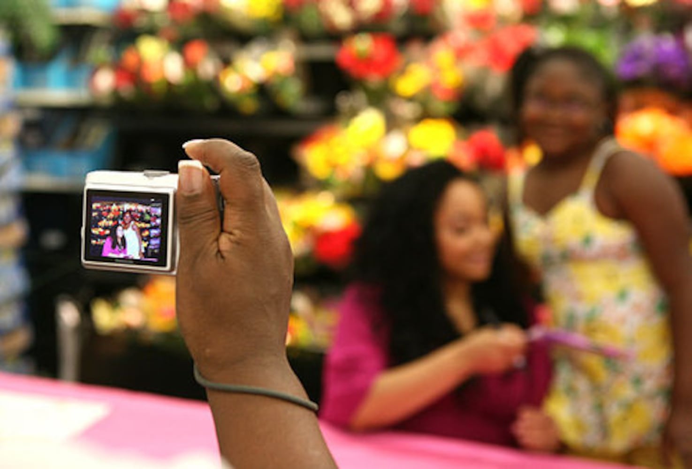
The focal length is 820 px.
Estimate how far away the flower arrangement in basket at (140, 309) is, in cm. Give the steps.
Opposite edges: (90, 309), (175, 309)
True size: about 33.4 cm
Size in the image = 175 - 90 = 85 px
Depth = focal length * true size / size in the image = 820 * 33.4 / 85 = 322.2 cm
